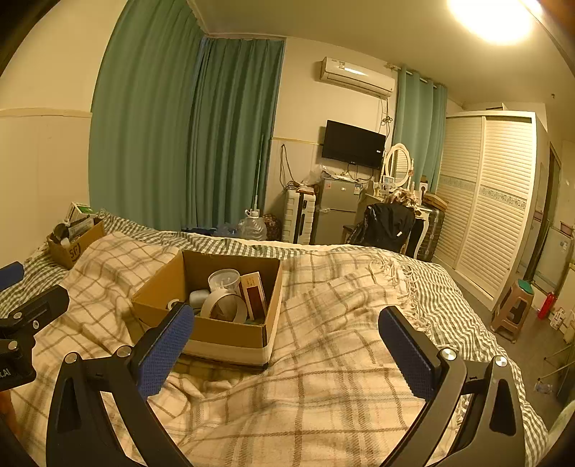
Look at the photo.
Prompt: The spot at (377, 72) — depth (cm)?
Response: Roughly 186.0 centimetres.

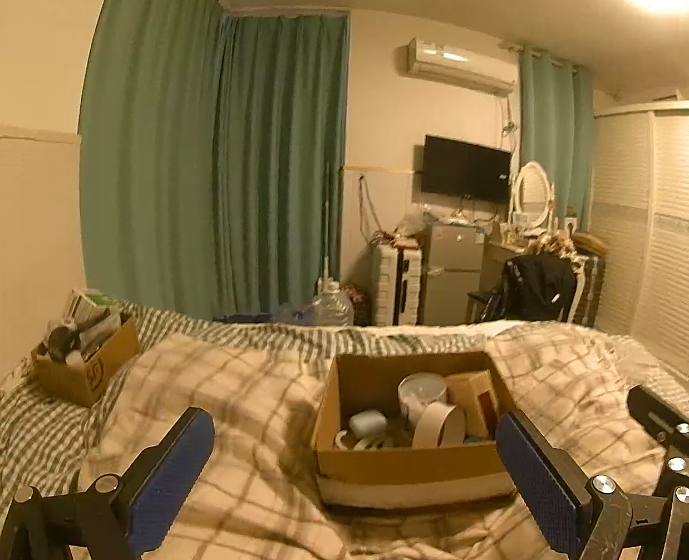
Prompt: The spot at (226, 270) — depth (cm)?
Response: Roughly 245.5 centimetres.

